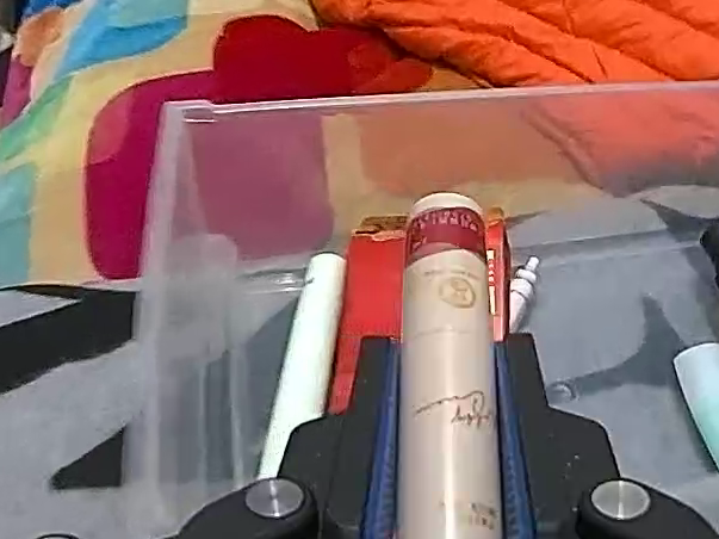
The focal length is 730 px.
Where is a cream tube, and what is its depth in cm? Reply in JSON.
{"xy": [448, 431], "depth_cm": 9.7}
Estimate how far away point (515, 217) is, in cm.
28.7
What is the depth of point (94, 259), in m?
0.375
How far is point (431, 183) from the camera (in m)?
0.267
